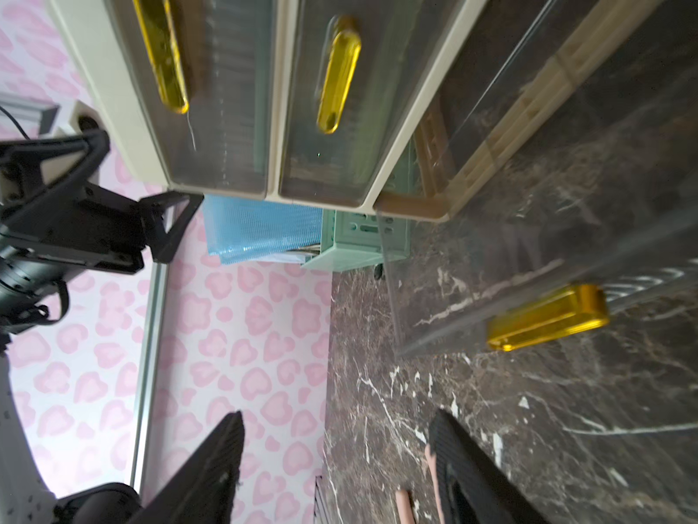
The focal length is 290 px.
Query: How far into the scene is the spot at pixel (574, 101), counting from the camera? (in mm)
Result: Approx. 170 millimetres
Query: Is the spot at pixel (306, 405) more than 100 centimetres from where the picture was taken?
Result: No
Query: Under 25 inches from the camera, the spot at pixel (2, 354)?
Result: Yes
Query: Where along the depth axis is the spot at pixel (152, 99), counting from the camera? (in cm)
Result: Approx. 14.8 centimetres
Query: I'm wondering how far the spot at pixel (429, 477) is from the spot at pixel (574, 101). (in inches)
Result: Approx. 11.4 inches
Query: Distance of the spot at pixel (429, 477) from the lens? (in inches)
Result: Approx. 10.7 inches
